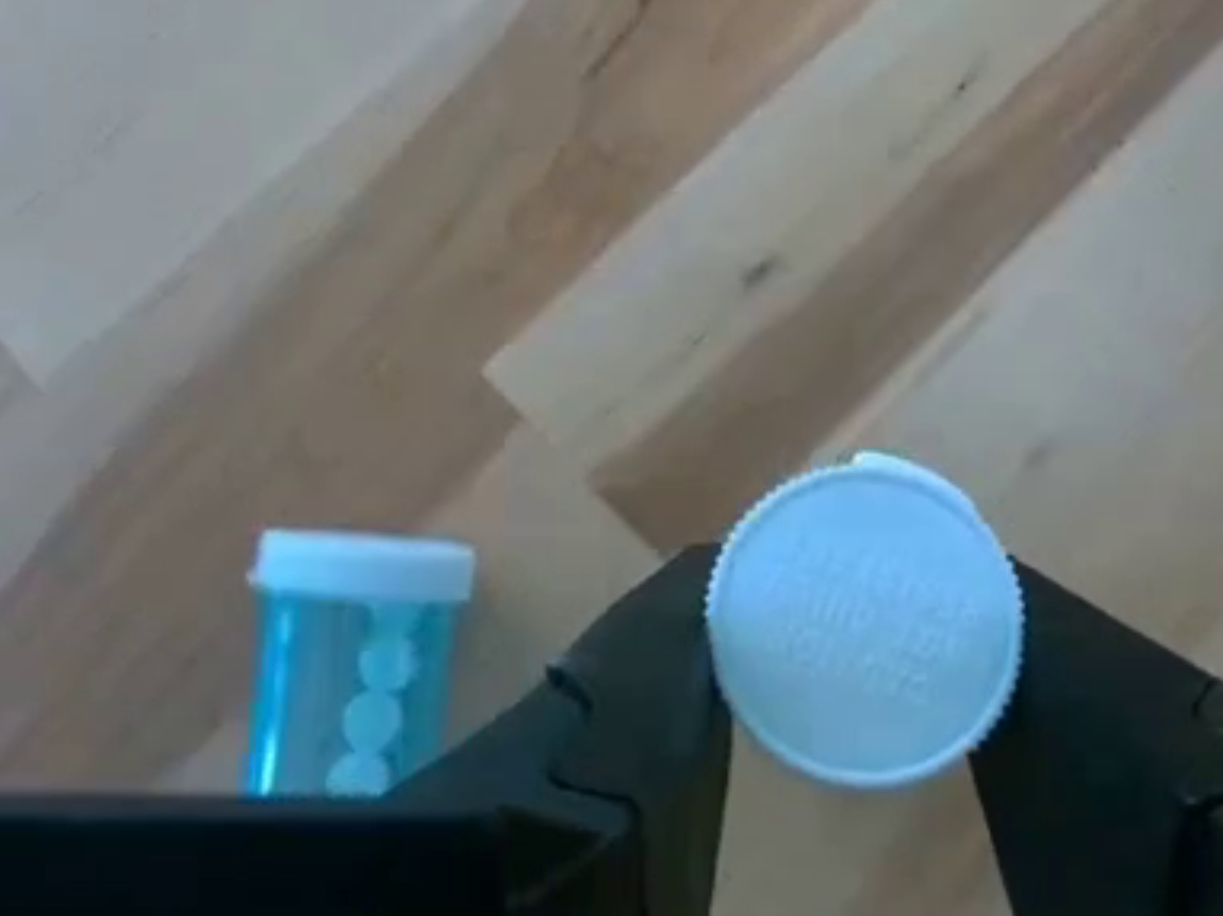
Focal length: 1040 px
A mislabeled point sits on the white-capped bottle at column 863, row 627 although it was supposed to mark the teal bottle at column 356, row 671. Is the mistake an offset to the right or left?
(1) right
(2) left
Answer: (1)
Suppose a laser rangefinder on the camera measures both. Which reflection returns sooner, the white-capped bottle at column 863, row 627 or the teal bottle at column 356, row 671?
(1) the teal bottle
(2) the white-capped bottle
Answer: (2)
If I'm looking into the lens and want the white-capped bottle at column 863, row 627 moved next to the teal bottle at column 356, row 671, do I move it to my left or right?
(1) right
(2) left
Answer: (1)
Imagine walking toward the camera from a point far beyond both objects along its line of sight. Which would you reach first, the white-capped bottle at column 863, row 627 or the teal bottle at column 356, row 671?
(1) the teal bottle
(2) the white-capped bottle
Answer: (1)
